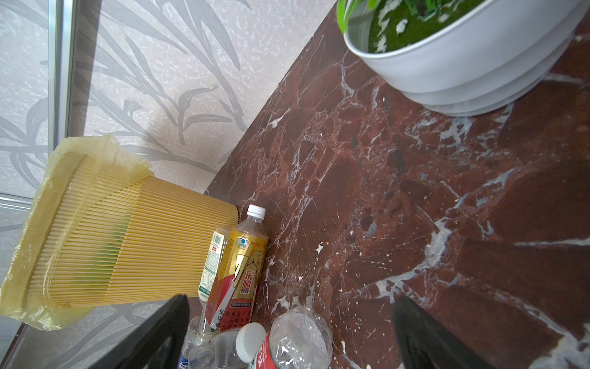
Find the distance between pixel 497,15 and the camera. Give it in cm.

Roughly 10 cm.

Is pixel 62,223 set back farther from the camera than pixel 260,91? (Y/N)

N.

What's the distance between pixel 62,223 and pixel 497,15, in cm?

It comes to 47 cm.

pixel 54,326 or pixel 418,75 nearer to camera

Pixel 418,75 sits closer.

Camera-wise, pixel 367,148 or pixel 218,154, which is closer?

Pixel 367,148 is closest.

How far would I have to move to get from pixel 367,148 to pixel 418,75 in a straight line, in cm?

It comes to 13 cm.

